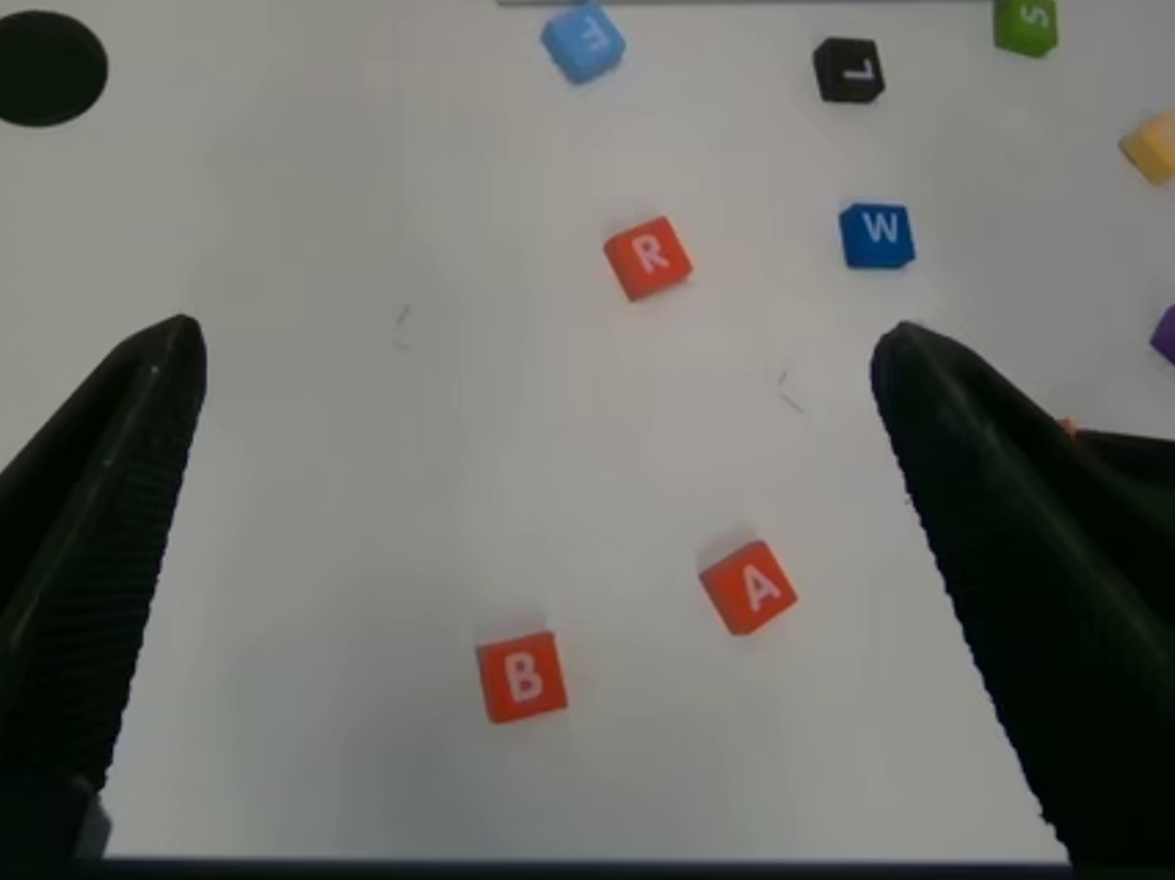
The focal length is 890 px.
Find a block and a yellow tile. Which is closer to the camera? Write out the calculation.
Block: pixel (519, 663), depth ≈ 35.0 cm
Yellow tile: pixel (1162, 147), depth ≈ 49.6 cm
Depths: 35.0 < 49.6
Answer: block
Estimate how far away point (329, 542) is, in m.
0.362
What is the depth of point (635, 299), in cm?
41.4
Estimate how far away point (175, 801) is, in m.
0.326
